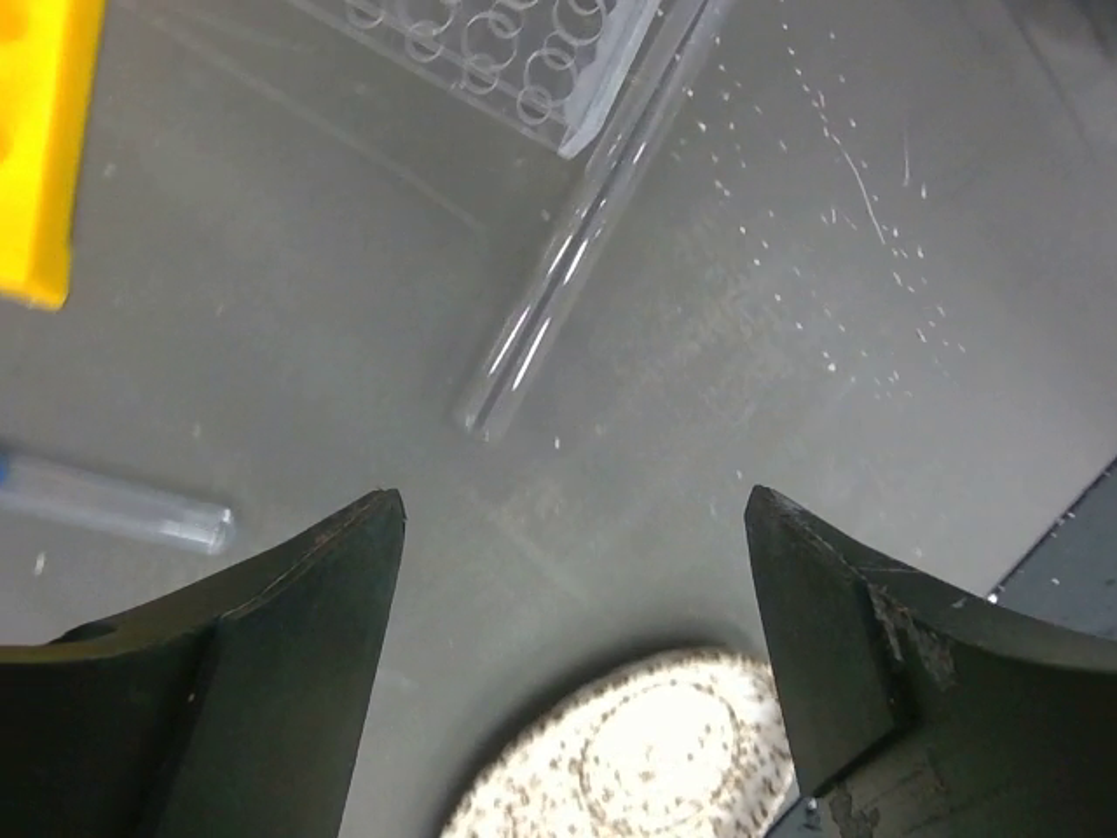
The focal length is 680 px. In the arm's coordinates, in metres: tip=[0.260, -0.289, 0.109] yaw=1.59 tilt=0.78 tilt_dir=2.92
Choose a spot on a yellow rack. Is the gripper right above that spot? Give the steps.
Yellow rack: pixel (47, 35)
Going straight down, the gripper lands at: (514, 444)
Offset right in the image ≈ -0.125 m
Offset up in the image ≈ 0.117 m
Image right, in the arm's axes = (cos(yaw), sin(yaw)) = (cos(1.59), sin(1.59)) = (-0.019, 1.000)
Image up, in the arm's axes = (-sin(yaw), cos(yaw)) = (-1.000, -0.019)
Move = offset right × image right + offset up × image up = -0.125 × (-0.019, 1.000) + 0.117 × (-1.000, -0.019) = (-0.115, -0.127) m
Goal = tip + move = (0.260, -0.289) + (-0.115, -0.127) = (0.145, -0.416) m
Distance to move = √((-0.115)² + (-0.127)²) = 0.171 m
Lined up (within 0.02 m)? 0.171 ≥ 0.02, so no
